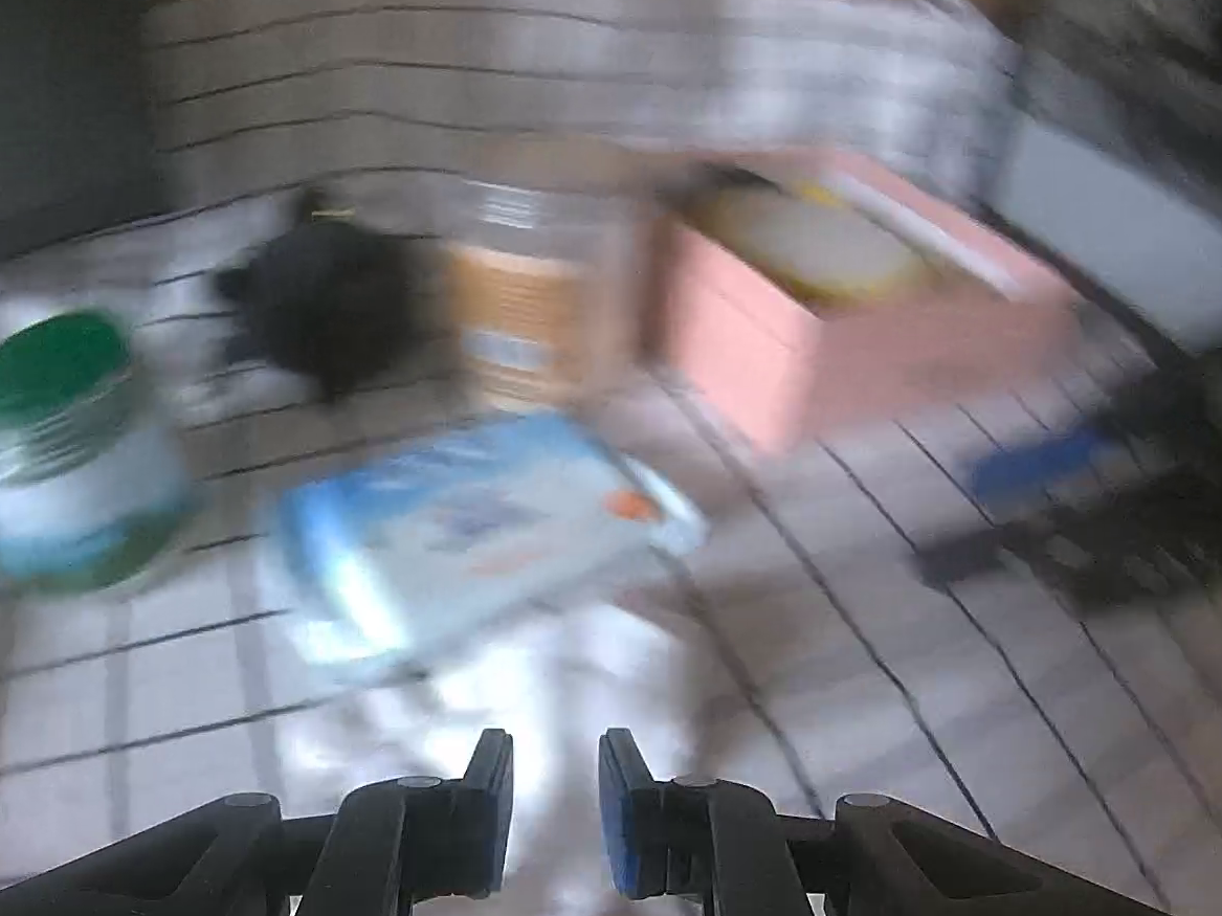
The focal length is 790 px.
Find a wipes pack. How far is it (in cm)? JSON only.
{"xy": [468, 528], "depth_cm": 25.5}
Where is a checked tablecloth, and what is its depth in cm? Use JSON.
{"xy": [28, 706], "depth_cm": 21.1}
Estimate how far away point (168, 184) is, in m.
0.265
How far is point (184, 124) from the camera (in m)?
0.334
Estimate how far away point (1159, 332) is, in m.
0.363
